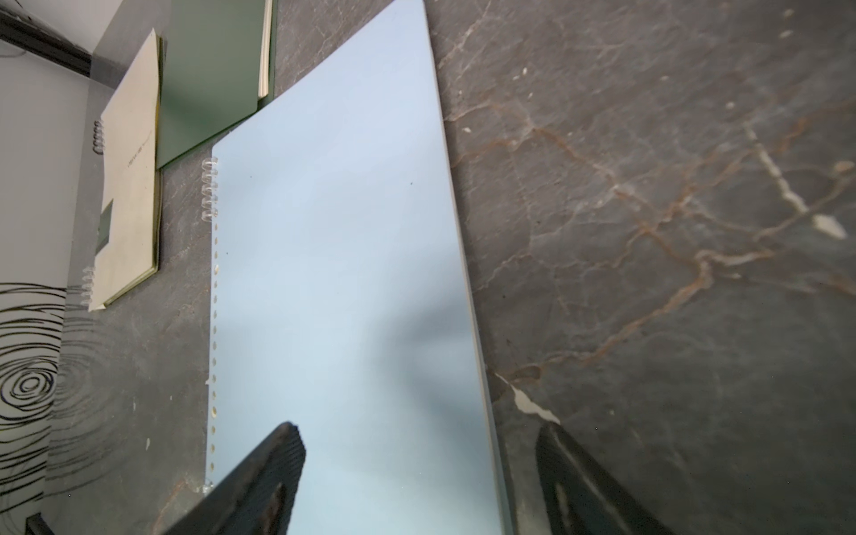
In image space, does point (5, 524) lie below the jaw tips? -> yes
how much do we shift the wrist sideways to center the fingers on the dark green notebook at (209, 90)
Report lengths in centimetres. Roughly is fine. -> 18 centimetres left
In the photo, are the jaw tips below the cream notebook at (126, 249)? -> yes
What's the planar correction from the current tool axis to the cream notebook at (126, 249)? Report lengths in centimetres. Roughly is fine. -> 31 centimetres left, 4 centimetres down
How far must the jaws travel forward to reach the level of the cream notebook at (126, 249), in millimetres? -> 225 millimetres
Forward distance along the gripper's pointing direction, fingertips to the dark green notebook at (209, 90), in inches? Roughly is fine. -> 9 inches
